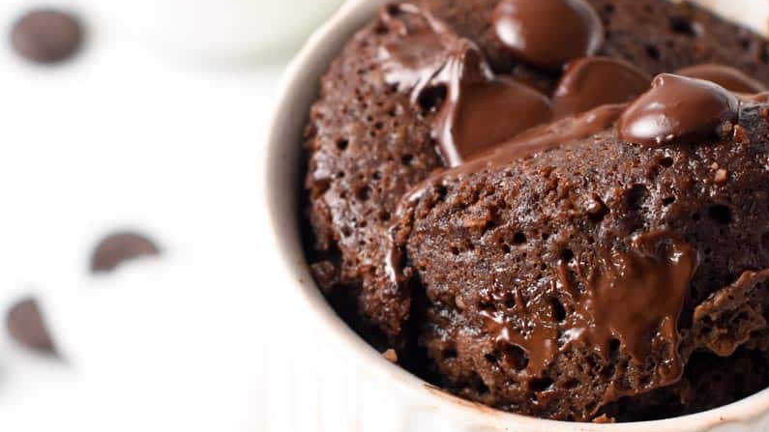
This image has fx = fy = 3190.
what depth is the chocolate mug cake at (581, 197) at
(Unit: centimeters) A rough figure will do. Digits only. 38
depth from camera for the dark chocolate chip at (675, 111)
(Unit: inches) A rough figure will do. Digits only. 15
